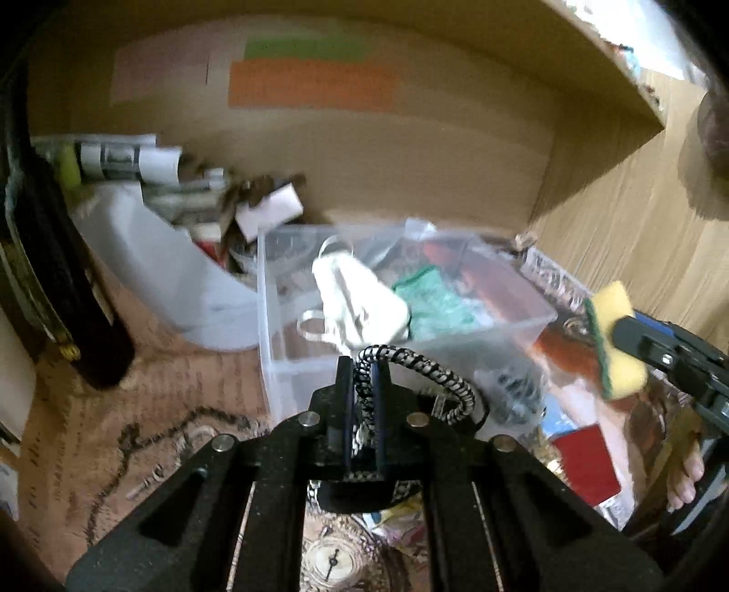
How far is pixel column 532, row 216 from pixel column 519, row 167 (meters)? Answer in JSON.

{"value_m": 0.112}

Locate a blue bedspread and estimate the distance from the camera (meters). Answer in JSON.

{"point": null, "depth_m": null}

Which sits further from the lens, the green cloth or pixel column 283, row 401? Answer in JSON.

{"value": "green cloth"}

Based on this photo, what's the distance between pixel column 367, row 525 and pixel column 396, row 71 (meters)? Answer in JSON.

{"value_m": 0.453}

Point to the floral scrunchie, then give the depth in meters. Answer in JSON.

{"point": null, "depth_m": null}

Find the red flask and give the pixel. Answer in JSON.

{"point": null}

